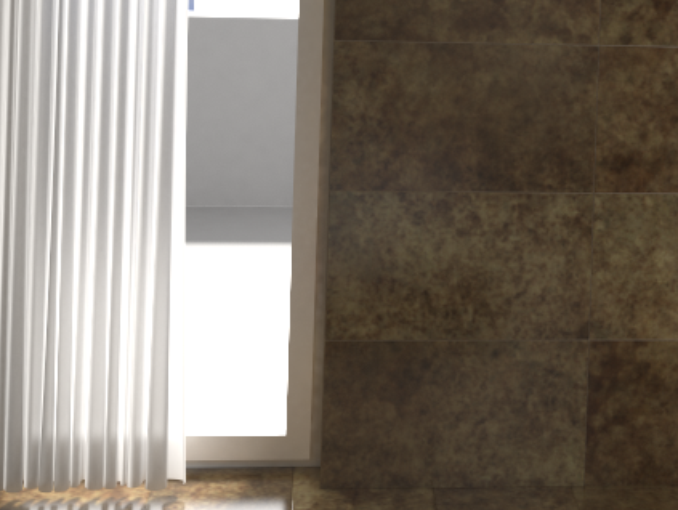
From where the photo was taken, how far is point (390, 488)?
3.60m

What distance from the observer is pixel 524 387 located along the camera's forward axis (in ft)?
11.6

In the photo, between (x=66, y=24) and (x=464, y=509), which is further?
(x=464, y=509)

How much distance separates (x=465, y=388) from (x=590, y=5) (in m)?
0.97

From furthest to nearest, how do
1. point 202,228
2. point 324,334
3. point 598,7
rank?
point 202,228
point 324,334
point 598,7

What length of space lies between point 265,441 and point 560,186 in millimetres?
958

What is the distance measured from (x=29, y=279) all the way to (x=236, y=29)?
261 cm

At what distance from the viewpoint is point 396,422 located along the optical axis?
3.55 meters

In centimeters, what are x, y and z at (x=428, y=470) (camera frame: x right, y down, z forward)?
(22, 50, 359)

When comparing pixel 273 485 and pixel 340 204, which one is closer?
pixel 340 204

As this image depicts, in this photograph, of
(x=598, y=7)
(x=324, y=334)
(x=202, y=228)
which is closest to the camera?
(x=598, y=7)

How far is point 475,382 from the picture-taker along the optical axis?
3.53 metres

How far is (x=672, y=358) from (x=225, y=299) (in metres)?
1.88

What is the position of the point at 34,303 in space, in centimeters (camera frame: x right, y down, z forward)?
(-69, 10, 342)

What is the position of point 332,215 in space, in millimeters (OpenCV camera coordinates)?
(-15, -93, 3409)

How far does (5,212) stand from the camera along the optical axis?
132 inches

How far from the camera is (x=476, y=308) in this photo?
3.48 m

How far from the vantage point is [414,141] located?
3358mm

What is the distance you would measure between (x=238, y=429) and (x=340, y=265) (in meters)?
0.74

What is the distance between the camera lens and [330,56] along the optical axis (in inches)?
135

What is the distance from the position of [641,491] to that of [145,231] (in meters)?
1.35

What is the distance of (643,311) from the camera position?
3.48m

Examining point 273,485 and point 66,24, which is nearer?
point 66,24
